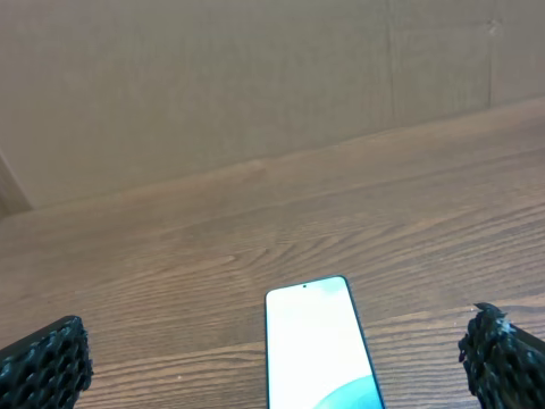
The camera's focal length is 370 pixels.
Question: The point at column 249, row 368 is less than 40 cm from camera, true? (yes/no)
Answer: Yes.

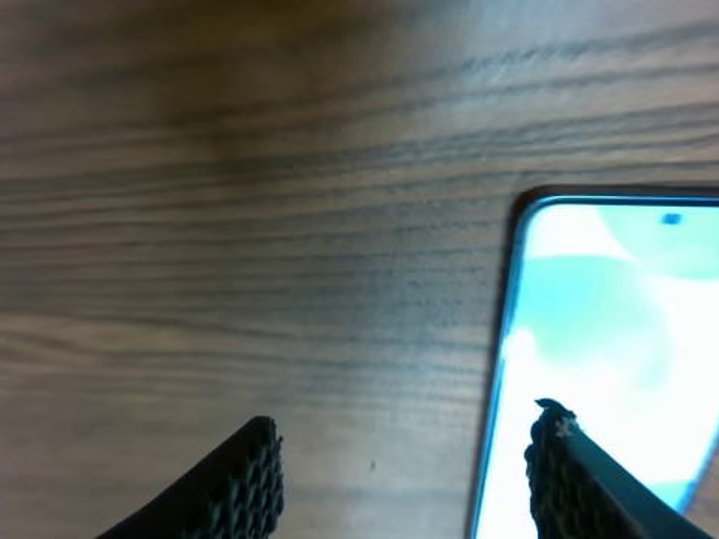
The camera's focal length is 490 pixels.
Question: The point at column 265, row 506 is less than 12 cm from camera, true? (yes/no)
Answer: Yes.

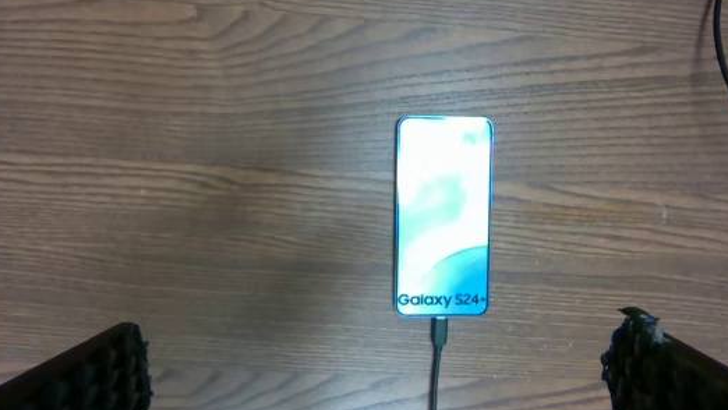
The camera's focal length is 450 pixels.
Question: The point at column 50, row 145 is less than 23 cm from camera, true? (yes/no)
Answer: No.

